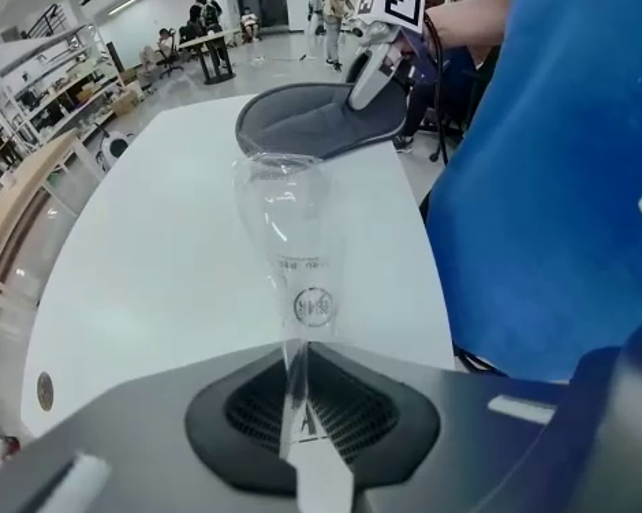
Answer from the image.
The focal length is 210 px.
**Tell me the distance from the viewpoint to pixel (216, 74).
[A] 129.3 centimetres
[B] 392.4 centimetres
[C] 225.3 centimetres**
C

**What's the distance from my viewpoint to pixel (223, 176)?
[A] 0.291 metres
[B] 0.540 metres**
A

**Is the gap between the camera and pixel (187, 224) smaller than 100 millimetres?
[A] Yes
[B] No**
B

